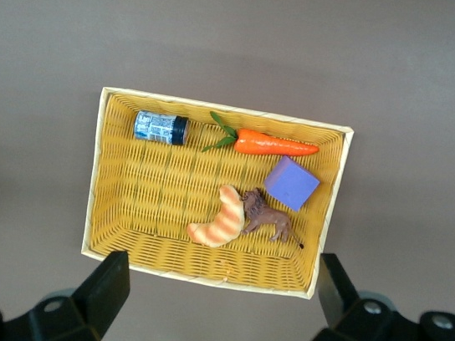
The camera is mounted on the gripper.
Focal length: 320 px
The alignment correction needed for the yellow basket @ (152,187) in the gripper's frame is 15.5 centimeters to the left and 6.7 centimeters down.
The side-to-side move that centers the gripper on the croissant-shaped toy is 4.1 centimeters to the left.
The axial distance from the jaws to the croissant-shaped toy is 36.7 centimeters.
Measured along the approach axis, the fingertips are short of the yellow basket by 40.3 centimeters.
